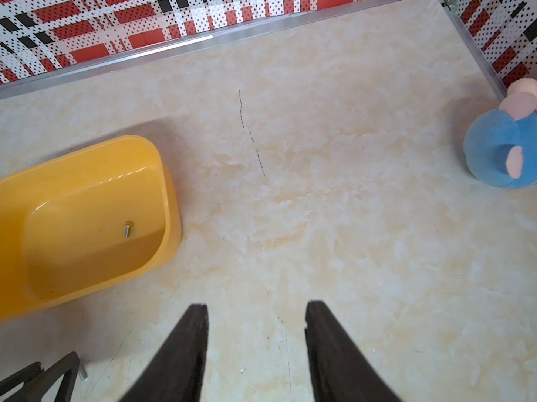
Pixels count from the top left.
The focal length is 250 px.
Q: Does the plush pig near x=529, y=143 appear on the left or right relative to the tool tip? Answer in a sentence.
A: That's right.
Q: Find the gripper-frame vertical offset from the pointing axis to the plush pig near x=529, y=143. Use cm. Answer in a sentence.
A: Nudge it 0.8 centimeters up.
